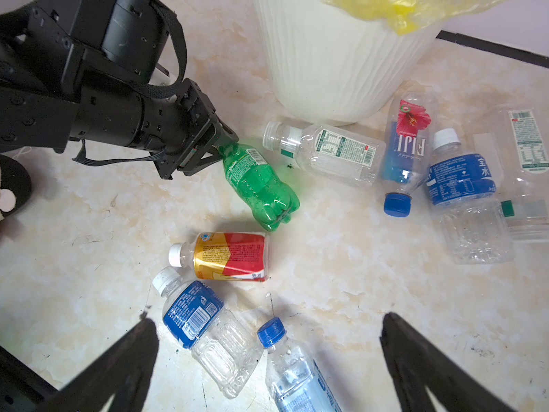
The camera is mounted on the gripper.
camera depth of the point at (512, 34) (cm):
37.9
less depth (the point at (23, 399) vs the point at (168, 128)):
point at (168, 128)
the point at (306, 15) compared to the green bottle seen at (258, 186), nearer:
point at (306, 15)
line length the green bottle seen at (258, 186) to the point at (339, 22) (cm):
17.9
the point at (339, 22) depth from viewpoint (cm):
18.8
the point at (127, 267) depth from viewpoint (cm):
35.1
